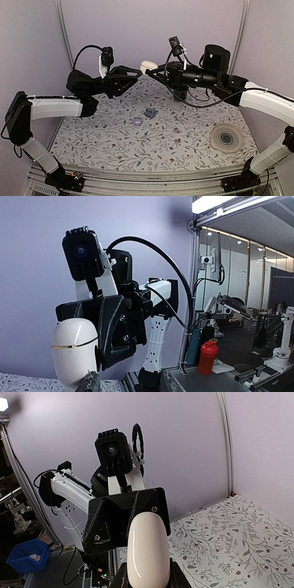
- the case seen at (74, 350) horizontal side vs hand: left
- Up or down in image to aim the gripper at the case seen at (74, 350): up
